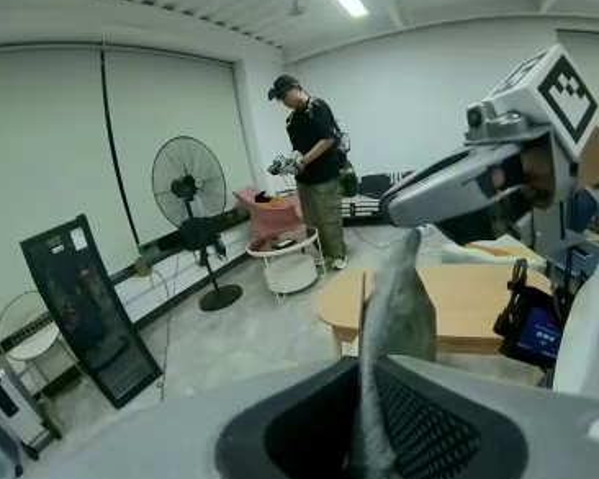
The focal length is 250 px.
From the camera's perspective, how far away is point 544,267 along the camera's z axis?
879 mm

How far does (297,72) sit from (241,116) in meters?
1.353

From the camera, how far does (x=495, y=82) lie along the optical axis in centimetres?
223.9

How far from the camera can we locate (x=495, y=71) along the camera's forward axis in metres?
2.184

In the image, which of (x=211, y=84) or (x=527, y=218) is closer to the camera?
(x=527, y=218)

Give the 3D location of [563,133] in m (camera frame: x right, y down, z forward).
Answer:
(0.164, -0.071, 0.093)

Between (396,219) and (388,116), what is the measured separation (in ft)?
12.303

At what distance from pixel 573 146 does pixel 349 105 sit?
3978mm

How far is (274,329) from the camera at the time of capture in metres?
1.728

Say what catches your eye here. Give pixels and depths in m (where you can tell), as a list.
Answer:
- grey fabric [405, 311]
- floor fan [187, 185]: 2.048 m
- person [316, 175]: 2.098 m

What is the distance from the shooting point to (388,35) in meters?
2.784

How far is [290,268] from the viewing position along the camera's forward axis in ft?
7.214

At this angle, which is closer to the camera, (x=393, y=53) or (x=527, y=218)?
(x=527, y=218)

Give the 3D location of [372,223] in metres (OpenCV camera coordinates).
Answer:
(1.020, -0.235, 3.372)

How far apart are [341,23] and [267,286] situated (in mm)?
3615

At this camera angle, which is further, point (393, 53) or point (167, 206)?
point (393, 53)

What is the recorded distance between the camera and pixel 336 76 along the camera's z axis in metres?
3.417

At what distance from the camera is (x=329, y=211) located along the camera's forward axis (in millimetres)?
2275
